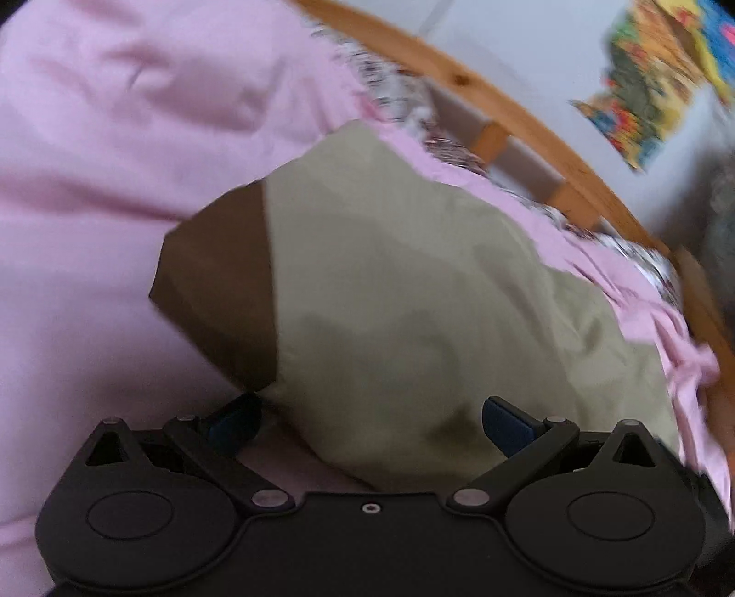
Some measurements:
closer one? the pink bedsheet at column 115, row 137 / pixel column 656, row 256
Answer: pink bedsheet at column 115, row 137
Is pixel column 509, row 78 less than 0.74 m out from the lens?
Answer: Yes.
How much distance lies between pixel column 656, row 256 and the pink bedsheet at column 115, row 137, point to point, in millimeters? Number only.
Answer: 797
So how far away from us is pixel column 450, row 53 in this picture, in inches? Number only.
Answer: 18.9
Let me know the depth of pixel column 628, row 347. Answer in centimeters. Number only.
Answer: 37.4
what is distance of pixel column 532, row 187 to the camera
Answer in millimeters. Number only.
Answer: 587
